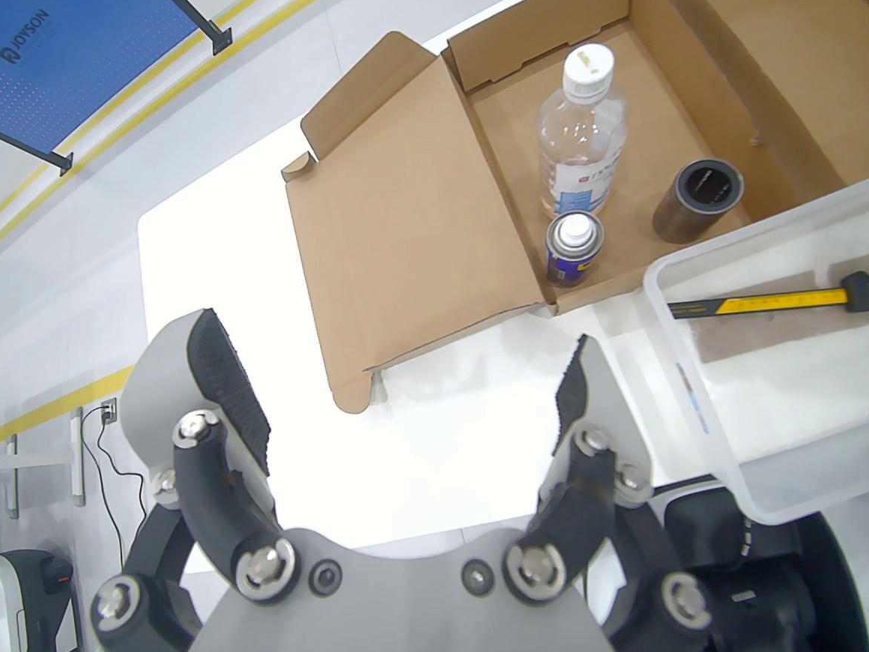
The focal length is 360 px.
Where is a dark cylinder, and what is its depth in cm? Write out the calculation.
Position in the image: (698, 201)
Opposite edges: (675, 178), (715, 223)
Apparent span = √((715 - 675)² + (223 - 178)²) = 60 px
Real span ≈ 5.0 cm
Distance = focal length · real span / apparent span = 360 · 5.0 / 60 = 30.0 cm
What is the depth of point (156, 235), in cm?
60.3
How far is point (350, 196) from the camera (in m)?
0.456
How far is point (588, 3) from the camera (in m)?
0.366
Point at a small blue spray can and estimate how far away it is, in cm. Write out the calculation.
Position in the image: (574, 249)
Opposite edges: (546, 249), (601, 249)
Apparent span = 601 - 546 = 55 px
Real span ≈ 4.2 cm
Distance = focal length · real span / apparent span = 360 · 4.2 / 55 = 27.5 cm
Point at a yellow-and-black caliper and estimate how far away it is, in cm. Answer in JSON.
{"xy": [777, 300], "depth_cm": 30.5}
